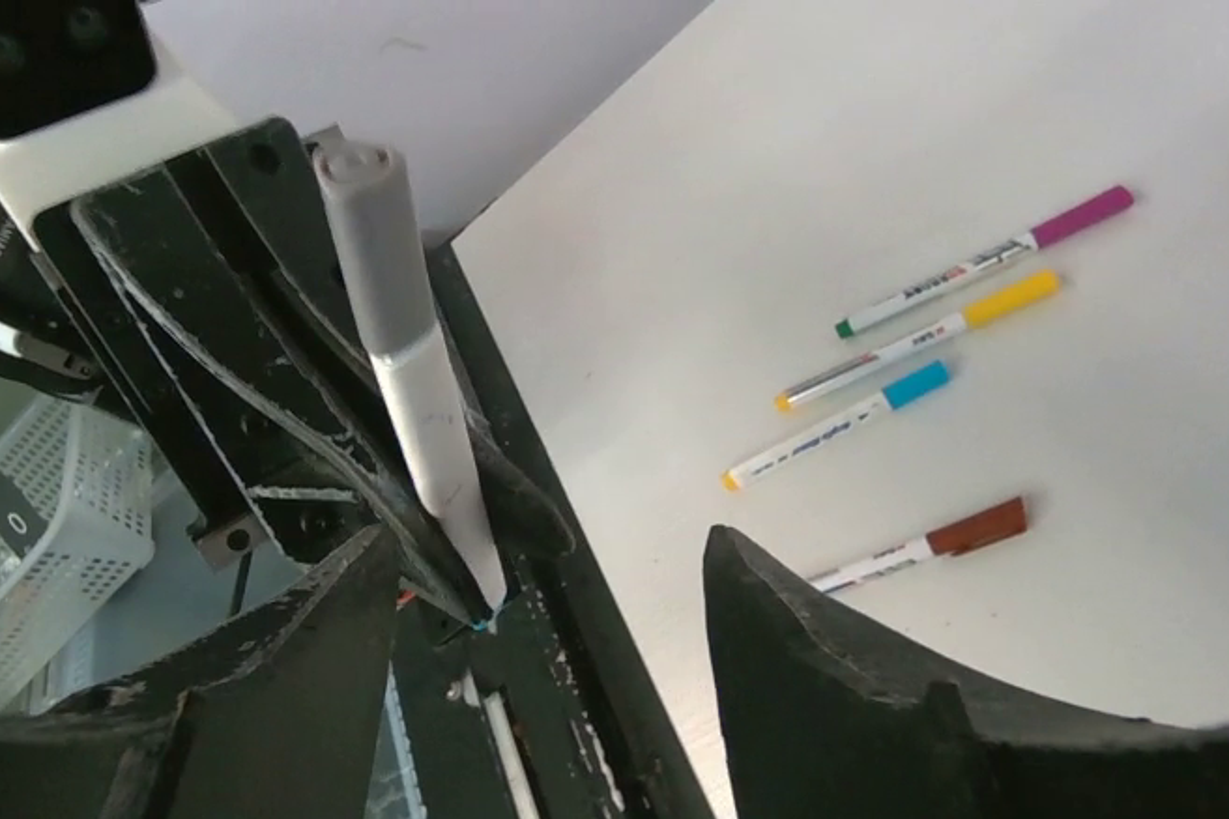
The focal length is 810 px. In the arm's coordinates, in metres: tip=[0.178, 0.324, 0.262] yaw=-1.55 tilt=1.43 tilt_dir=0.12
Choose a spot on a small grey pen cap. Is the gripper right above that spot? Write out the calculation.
Small grey pen cap: pixel (363, 178)
Spot straight below the gripper: (931, 733)
Offset right in the image ≈ 0.019 m, after correcting for the viewing angle (in raw pixels, the point is left of the landing spot)
Offset up in the image ≈ 0.025 m
Image right, in the arm's axes = (cos(yaw), sin(yaw)) = (cos(-1.55), sin(-1.55)) = (0.021, -1.000)
Image up, in the arm's axes = (-sin(yaw), cos(yaw)) = (1.000, 0.021)
Move = offset right × image right + offset up × image up = 0.019 × (0.021, -1.000) + 0.025 × (1.000, 0.021) = (0.025, -0.018) m
Target = tip + move = (0.178, 0.324) + (0.025, -0.018) = (0.203, 0.306) m
Length of the move = √(0.025² + (-0.018)²) = 0.031 m
Lined up (within 0.02 m)? 0.031 ≥ 0.02, so no
